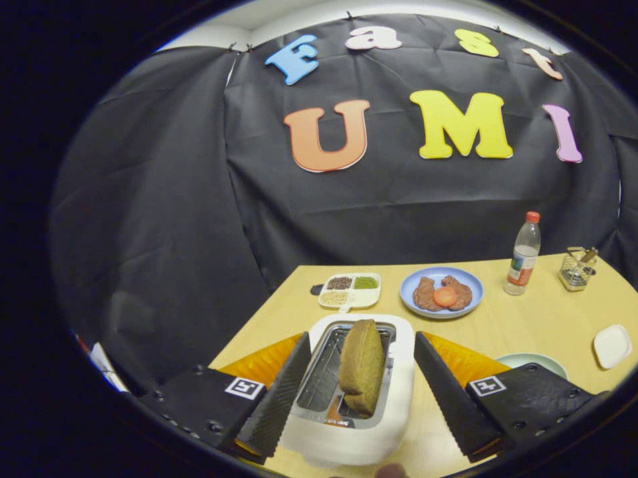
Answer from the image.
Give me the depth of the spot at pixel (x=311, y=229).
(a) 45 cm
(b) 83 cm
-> (b)
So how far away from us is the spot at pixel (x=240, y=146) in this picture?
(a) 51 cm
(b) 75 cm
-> (b)
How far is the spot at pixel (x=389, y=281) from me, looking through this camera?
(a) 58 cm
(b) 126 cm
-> (a)
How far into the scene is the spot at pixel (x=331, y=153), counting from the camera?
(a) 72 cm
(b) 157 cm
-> (a)
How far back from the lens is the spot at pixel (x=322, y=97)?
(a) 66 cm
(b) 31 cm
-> (a)
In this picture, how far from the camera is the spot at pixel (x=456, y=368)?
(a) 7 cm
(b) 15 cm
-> (a)
